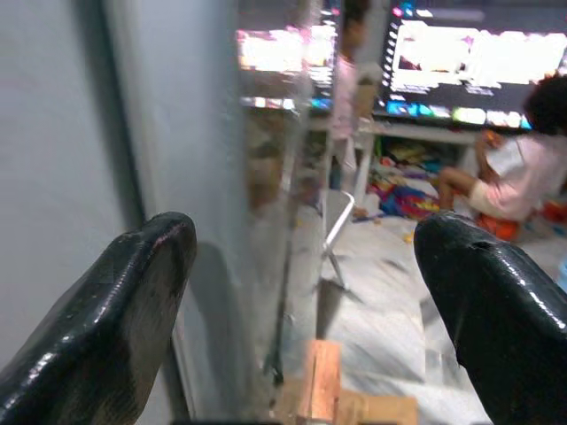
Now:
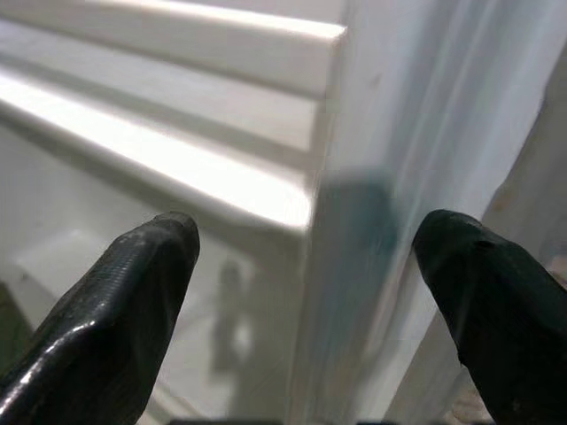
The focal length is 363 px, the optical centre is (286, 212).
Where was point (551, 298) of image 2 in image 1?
on the gripper
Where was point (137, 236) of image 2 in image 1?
on the gripper
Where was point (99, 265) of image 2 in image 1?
on the gripper
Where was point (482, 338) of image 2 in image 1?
on the gripper
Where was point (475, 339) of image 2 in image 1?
on the gripper
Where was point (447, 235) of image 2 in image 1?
on the gripper
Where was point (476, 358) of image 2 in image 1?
on the gripper
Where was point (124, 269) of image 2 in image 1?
on the gripper
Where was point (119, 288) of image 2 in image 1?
on the gripper
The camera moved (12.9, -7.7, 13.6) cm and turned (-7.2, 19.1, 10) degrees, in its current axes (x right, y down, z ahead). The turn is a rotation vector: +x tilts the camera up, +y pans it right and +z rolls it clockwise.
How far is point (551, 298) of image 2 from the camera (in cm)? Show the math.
Match in image 1: it moves with the camera, so can't triangulate
Estimated depth ≈ 6.3 cm
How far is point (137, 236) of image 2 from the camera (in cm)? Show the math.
Match in image 1: it moves with the camera, so can't triangulate
Estimated depth ≈ 7.5 cm
